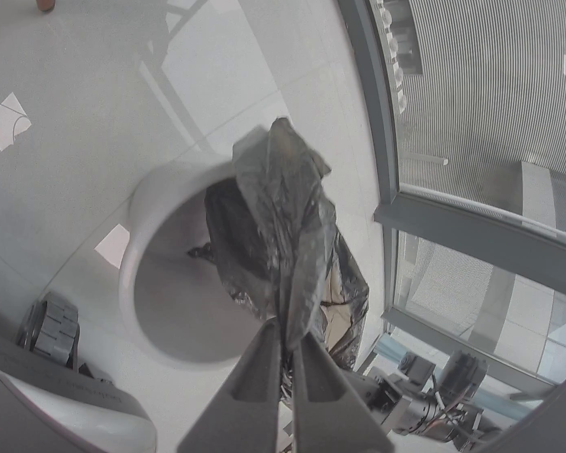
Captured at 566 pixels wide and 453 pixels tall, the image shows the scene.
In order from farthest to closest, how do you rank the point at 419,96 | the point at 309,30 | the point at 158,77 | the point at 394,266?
1. the point at 394,266
2. the point at 419,96
3. the point at 309,30
4. the point at 158,77

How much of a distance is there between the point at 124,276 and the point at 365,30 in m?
0.725

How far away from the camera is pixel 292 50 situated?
0.369 meters

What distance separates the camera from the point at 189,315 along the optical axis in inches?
9.49

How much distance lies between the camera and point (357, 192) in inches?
28.89

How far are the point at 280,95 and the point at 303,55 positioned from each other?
123 millimetres

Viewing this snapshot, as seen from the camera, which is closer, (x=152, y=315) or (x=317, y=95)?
(x=152, y=315)

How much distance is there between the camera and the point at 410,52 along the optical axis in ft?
1.431

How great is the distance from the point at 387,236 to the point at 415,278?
0.512m

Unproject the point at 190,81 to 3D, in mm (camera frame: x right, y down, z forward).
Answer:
(-150, -232, 277)

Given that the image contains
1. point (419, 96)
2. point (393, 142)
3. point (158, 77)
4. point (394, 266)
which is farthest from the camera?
point (394, 266)

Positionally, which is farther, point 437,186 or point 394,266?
point 394,266

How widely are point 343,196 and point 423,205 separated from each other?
41.0 centimetres

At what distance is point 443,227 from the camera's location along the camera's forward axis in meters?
0.710

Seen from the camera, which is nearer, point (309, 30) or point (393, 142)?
point (309, 30)

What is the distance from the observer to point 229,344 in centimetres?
22.4

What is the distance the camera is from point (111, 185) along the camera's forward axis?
0.850 ft

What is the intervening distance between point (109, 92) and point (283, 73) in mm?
332

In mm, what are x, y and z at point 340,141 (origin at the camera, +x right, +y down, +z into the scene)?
(169, -247, 578)

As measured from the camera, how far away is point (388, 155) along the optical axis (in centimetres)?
69.9

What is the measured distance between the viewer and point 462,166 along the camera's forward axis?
593 mm

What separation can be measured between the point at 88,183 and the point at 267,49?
1.308ft

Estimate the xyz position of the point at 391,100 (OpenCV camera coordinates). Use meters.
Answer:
(0.369, -0.420, 0.593)
